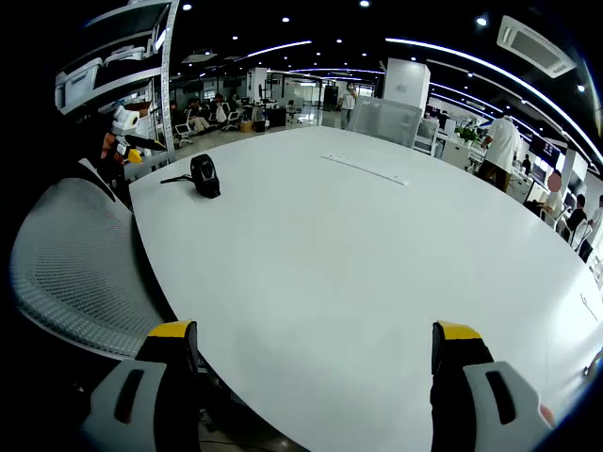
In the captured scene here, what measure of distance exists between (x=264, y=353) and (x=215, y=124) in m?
5.682

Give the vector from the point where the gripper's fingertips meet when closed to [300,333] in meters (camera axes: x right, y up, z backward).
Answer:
(-0.014, -0.049, -0.072)

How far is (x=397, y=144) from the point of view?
3.312 feet

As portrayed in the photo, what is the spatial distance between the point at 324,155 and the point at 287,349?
638 mm

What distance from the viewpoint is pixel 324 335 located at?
0.197 m

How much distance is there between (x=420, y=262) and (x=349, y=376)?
8.51 inches

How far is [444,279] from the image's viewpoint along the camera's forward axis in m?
0.262

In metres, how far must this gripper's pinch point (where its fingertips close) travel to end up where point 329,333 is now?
0.091

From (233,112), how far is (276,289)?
5368mm

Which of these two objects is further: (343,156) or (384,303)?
(343,156)

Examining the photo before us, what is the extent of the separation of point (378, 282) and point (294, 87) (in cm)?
683.6

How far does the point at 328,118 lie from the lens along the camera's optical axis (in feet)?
16.457

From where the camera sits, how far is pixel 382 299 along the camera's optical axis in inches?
9.29

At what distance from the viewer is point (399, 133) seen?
1050 millimetres

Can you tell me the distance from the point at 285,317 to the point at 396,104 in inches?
53.36

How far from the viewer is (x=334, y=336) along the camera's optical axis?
0.197 metres

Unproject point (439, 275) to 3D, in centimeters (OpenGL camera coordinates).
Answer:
(21.1, -7.1, -26.8)

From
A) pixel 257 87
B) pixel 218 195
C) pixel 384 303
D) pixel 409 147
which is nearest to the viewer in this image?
pixel 384 303

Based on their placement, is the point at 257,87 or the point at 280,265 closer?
the point at 280,265

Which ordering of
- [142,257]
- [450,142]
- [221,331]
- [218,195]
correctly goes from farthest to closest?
[450,142] > [218,195] > [142,257] > [221,331]

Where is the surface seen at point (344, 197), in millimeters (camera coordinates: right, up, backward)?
(79, 77, -438)

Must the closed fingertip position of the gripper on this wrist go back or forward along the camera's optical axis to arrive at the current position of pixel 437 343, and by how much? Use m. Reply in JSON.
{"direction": "back", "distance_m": 0.046}

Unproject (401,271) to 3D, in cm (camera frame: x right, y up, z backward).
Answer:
(14.0, -6.0, -27.4)

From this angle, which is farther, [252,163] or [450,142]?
[450,142]

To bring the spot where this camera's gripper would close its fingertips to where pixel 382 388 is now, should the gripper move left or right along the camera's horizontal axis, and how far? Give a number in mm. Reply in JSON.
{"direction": "right", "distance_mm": 71}

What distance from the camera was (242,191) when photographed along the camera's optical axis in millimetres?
435

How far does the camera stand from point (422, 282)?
25.8 cm
